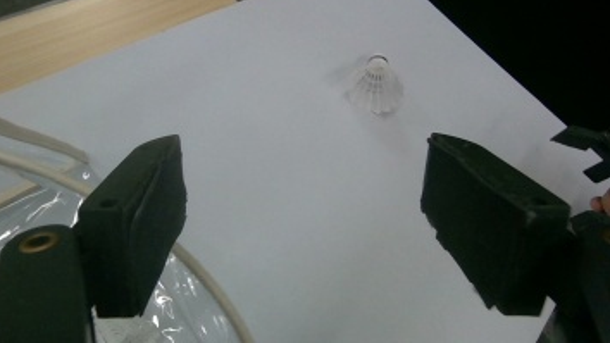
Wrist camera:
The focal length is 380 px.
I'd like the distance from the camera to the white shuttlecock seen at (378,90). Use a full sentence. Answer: Seen from the camera, the white shuttlecock seen at (378,90) lies at a depth of 46.6 cm.
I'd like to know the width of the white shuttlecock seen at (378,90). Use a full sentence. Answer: The physical width of the white shuttlecock seen at (378,90) comes out to 6.3 cm.
